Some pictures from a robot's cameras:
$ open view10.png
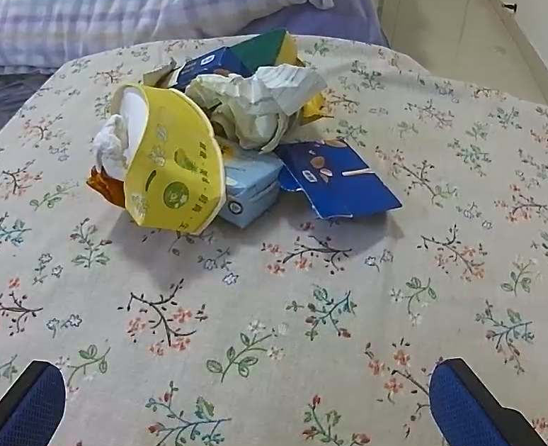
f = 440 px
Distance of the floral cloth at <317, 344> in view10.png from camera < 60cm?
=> Yes.
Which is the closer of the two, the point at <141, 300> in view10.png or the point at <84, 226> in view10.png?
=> The point at <141, 300> in view10.png.
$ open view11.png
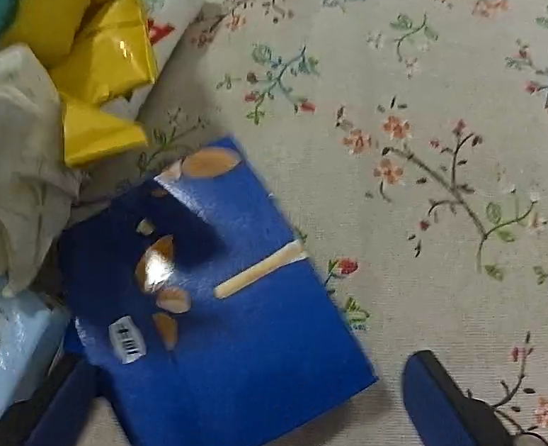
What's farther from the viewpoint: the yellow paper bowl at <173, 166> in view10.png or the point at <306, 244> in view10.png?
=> The point at <306, 244> in view10.png.
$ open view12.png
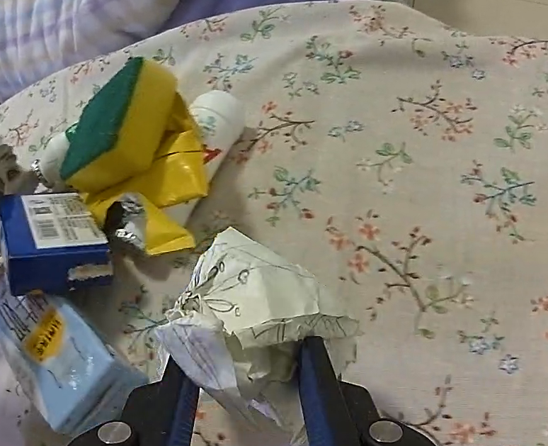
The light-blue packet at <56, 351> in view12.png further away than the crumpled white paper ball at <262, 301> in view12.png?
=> Yes.
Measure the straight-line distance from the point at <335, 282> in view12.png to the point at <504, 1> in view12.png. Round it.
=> 105cm.
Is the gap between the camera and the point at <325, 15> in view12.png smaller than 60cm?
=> Yes.
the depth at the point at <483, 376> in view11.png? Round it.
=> 12cm.
